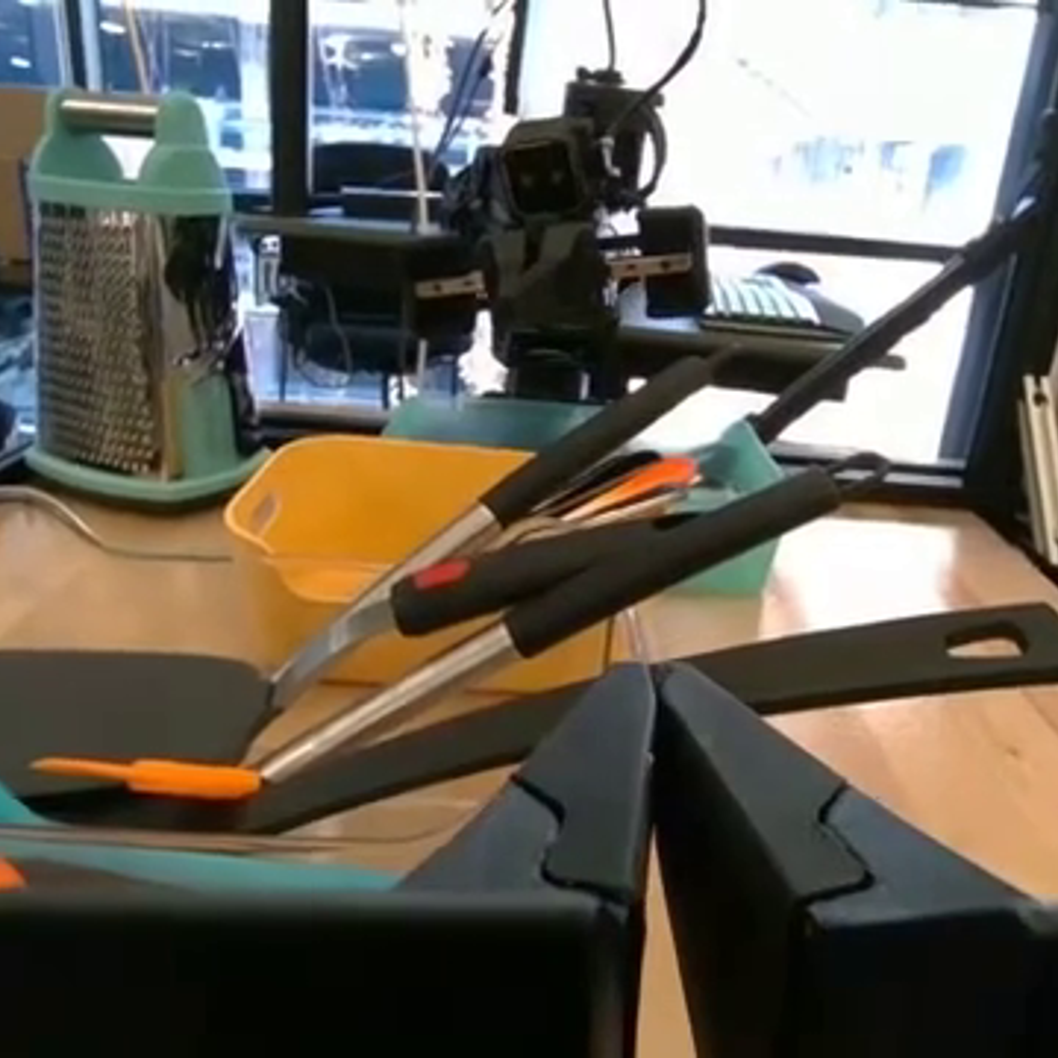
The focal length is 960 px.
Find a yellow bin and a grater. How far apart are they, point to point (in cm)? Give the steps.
Yellow bin: pixel (348, 501), depth ≈ 53.1 cm
Grater: pixel (145, 395), depth ≈ 62.1 cm
Offset across the image ≈ 17.0 cm
Depth offset = 62.1 - 53.1 = 9.0 cm
Straight-line distance = √(offset across the image² + depth offset²) = √(17.0² + 9.0²) = 19.2 cm
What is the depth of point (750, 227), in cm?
333.2
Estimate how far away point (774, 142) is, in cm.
322.2
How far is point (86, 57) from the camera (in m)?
2.98
